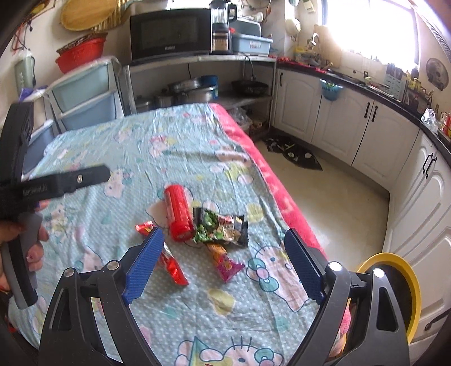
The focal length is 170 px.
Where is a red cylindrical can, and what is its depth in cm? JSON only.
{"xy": [178, 215], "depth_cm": 23.1}
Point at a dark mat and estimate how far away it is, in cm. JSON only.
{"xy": [296, 153], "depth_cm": 137.8}
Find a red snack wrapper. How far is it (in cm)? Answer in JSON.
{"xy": [169, 260], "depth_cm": 18.4}
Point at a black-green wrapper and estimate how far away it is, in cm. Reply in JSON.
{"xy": [221, 227], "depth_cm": 22.7}
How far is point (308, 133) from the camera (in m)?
1.321
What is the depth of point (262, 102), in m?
1.418
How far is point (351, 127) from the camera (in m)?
0.989
